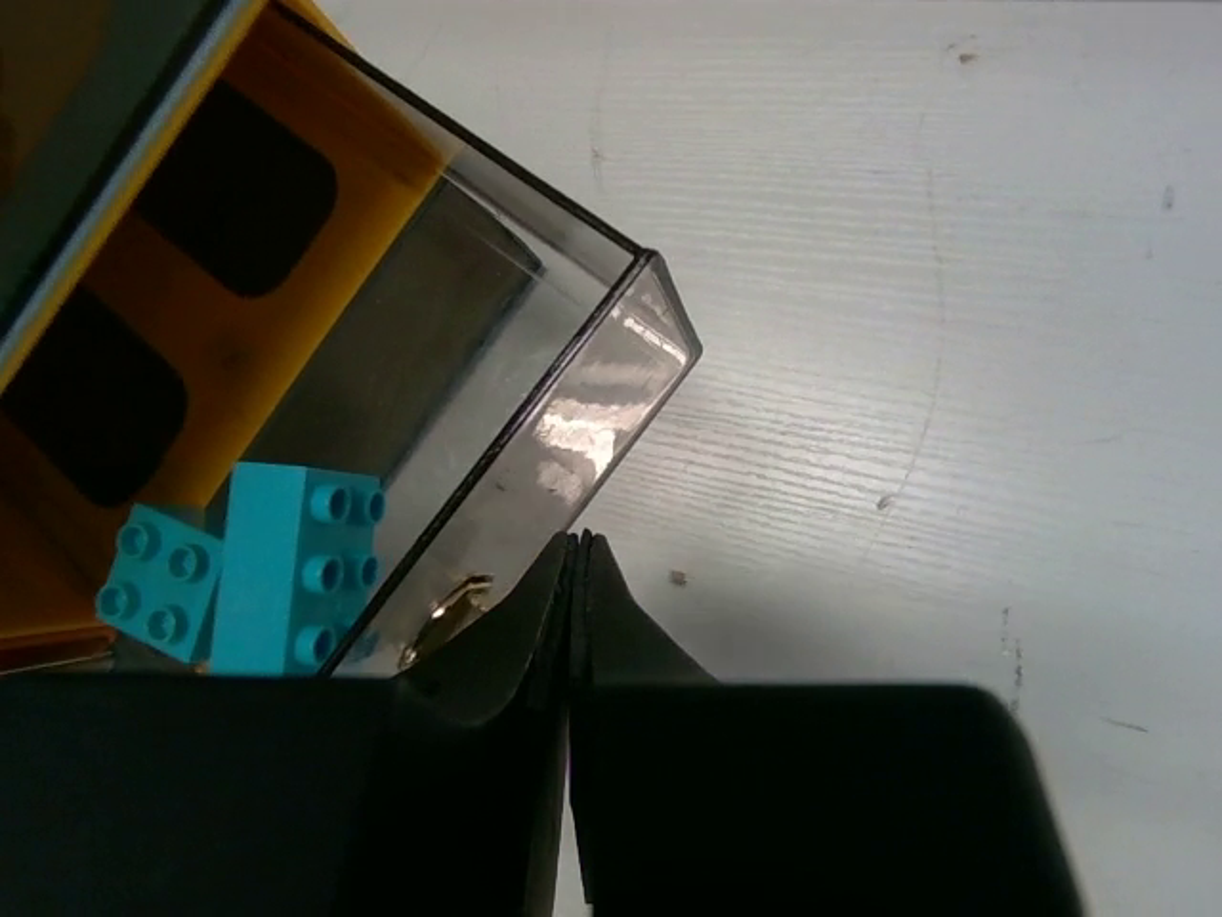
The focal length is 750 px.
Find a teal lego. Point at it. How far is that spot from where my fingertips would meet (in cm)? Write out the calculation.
Where the fingertips would meet: pixel (579, 553), depth ≈ 14.9 cm
Teal lego: pixel (159, 593), depth ≈ 18.4 cm
Forward = object depth − fingertip depth = 18.4 − 14.9 = 3.5 cm
Right of the fingertips ≈ -10.6 cm
Down from the fingertips ≈ 1.4 cm
Total distance = √(forward² + right² + down²) = √(3.5² + (-10.6)² + 1.4²) = 11.3 cm
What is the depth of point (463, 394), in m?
0.288
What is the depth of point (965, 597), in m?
0.239
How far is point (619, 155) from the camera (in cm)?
28.2
